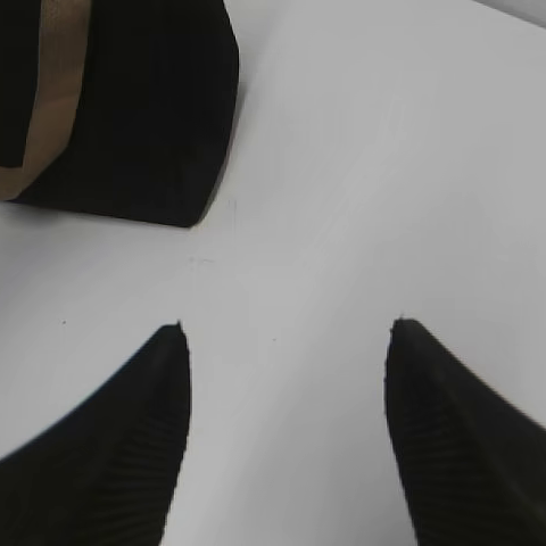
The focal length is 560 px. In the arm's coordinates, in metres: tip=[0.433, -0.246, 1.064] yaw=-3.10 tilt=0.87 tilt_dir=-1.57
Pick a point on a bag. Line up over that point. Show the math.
Bag: at (91, 107)
Where the gripper would land: (266, 469)
Error right in the picture ≈ -0.115 m
Error up in the picture ≈ 0.210 m
Picture right, in the arm's axes = (cos(yaw), sin(yaw)) = (cos(-3.10), sin(-3.10)) = (-0.999, -0.042)
Picture up, in the arm's axes = (-sin(yaw), cos(yaw)) = (0.042, -0.999)
Move = error right * picture right + error up * picture up = -0.115 * (-0.999, -0.042) + 0.210 * (0.042, -0.999) = (0.124, -0.205) m
Target = tip + move = (0.433, -0.246) + (0.124, -0.205) = (0.557, -0.451) m
Length of the move = sqrt(0.124^2 + (-0.205)^2) = 0.240 m
Lined up already (within 0.02 m)? 0.240 >= 0.02, so no
